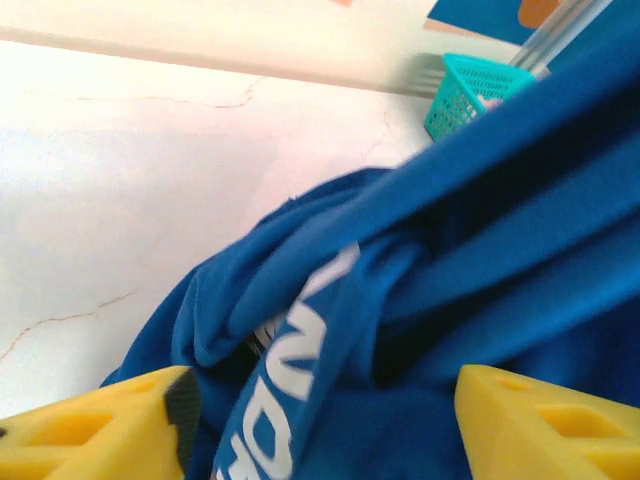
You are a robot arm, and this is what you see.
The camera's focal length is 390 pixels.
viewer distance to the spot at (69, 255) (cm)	29.3
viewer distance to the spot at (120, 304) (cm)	29.1
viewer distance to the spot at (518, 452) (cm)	6.4
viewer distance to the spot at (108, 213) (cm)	32.4
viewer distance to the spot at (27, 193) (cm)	30.3
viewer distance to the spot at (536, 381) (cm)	7.9
